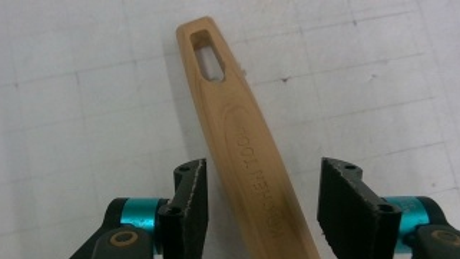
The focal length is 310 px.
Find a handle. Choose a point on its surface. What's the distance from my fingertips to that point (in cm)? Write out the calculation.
Where the fingertips would meet: at (256, 189), depth ≈ 11.2 cm
Handle: at (254, 176), depth ≈ 10.5 cm
Forward = object depth - fingertip depth = 10.5 - 11.2 = -0.7 cm
Right of the fingertips ≈ -0.1 cm
Down from the fingertips ≈ -0.5 cm
Distance = sqrt(forward^2 + right^2 + down^2) = sqrt((-0.7)^2 + (-0.1)^2 + (-0.5)^2) = 0.9 cm
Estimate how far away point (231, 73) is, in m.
0.11
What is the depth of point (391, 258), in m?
0.07
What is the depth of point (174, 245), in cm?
7.0
